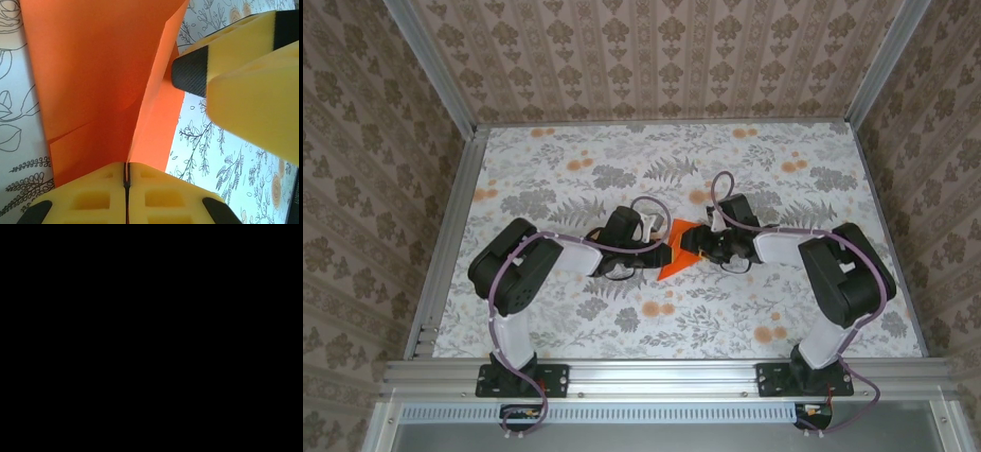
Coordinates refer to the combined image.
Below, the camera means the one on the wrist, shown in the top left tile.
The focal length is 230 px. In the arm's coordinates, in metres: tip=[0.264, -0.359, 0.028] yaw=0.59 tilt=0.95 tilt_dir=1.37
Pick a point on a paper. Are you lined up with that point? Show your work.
Paper: at (103, 34)
Going straight down, the gripper lands at: (106, 169)
Error right in the image ≈ -0.008 m
Error up in the image ≈ 0.058 m
Image right, in the arm's axes = (cos(yaw), sin(yaw)) = (cos(0.59), sin(0.59)) = (0.831, 0.556)
Image up, in the arm's axes = (-sin(yaw), cos(yaw)) = (-0.556, 0.831)
Move = error right * image right + error up * image up = -0.008 * (0.831, 0.556) + 0.058 * (-0.556, 0.831) = (-0.039, 0.044) m
Goal = tip + move = (0.264, -0.359) + (-0.039, 0.044) = (0.225, -0.315) m
Length of the move = sqrt((-0.039)^2 + 0.044^2) = 0.059 m
Lined up (within 0.02 m)? 0.059 >= 0.02, so no
